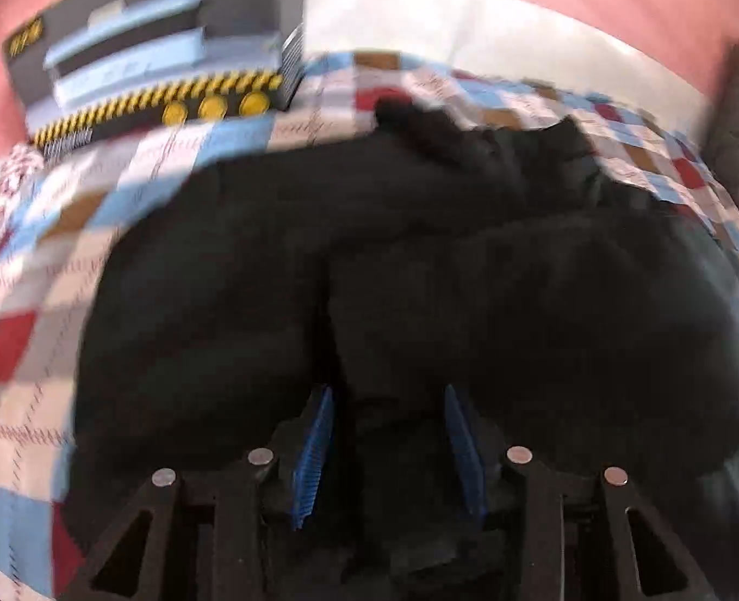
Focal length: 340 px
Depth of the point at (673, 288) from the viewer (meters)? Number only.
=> 0.133
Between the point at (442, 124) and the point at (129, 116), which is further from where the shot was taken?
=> point at (129, 116)
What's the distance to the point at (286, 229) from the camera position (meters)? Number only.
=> 0.151
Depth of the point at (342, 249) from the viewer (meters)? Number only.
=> 0.145
